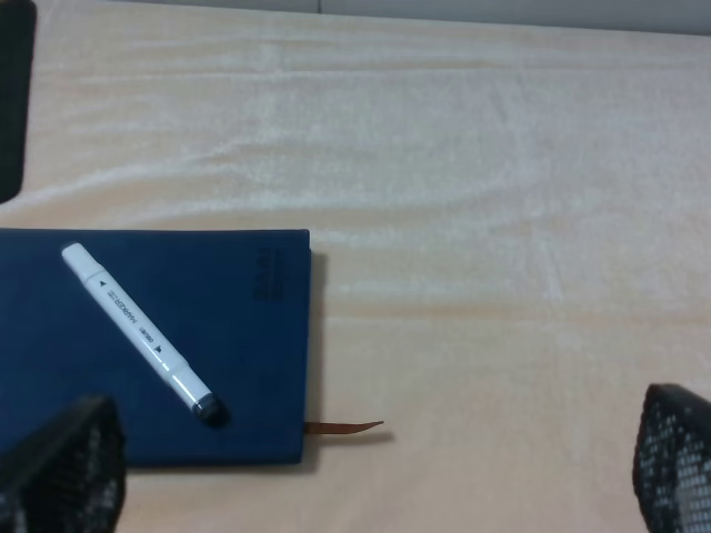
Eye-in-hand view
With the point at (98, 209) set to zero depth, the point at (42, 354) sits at -3.5 inches.
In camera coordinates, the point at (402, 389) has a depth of 15.6 inches.
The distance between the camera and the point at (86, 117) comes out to 21.3 inches.
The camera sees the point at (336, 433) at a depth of 14.6 inches.
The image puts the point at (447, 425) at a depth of 15.1 inches.
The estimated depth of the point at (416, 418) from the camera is 15.2 inches.
